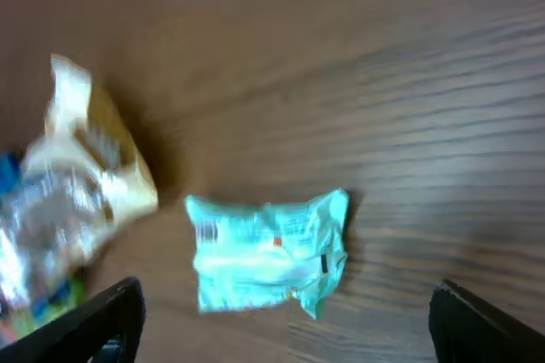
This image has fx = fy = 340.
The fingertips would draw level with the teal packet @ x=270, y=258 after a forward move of 10 centimetres.
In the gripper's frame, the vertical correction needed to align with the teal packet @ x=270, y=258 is 7 centimetres down.
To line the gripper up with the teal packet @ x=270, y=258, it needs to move 1 centimetre left.
